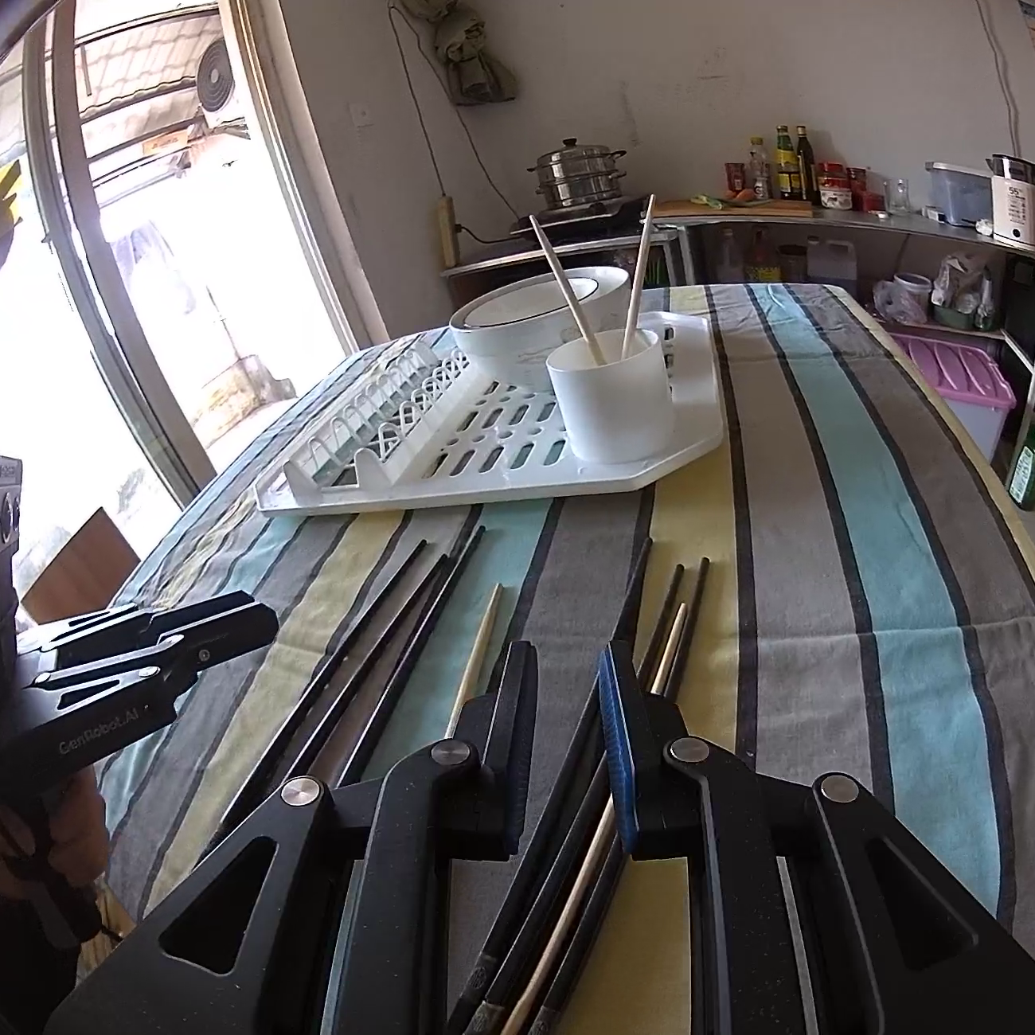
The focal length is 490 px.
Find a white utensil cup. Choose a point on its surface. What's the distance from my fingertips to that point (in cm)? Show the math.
Where the fingertips would meet: at (567, 669), depth ≈ 12.9 cm
White utensil cup: at (617, 408), depth ≈ 26.0 cm
Ahead = object depth - fingertip depth = 26.0 - 12.9 = 13.1 cm
Right of the fingertips ≈ 2.8 cm
Down from the fingertips ≈ -10.5 cm
Straight-line distance = sqrt(ahead^2 + right^2 + down^2) = sqrt(13.1^2 + 2.8^2 + (-10.5)^2) = 17.0 cm
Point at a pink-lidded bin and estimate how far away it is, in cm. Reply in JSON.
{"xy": [962, 375], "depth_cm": 94.7}
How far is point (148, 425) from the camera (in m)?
0.781
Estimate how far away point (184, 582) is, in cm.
33.5
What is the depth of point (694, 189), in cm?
126.5
